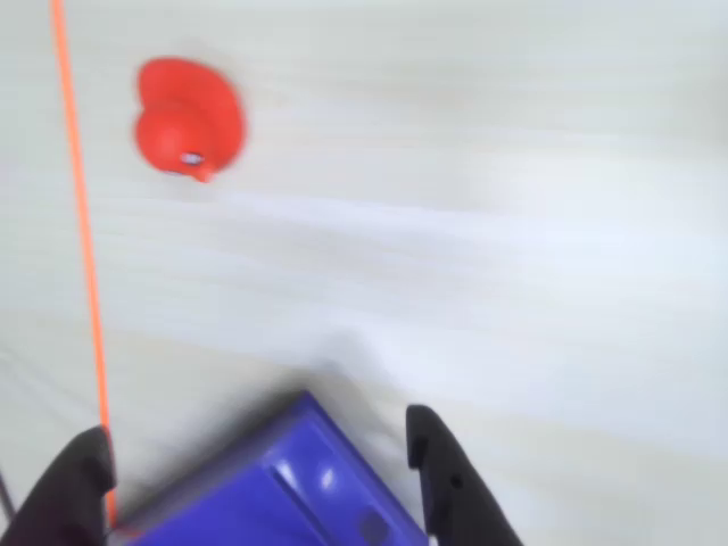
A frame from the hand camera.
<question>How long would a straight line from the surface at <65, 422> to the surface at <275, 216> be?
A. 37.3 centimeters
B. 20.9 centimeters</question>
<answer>B. 20.9 centimeters</answer>
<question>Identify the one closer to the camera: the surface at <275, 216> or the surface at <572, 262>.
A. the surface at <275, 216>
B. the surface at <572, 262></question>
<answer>B. the surface at <572, 262></answer>
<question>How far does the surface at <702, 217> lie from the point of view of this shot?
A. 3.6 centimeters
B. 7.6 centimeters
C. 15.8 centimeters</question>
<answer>C. 15.8 centimeters</answer>
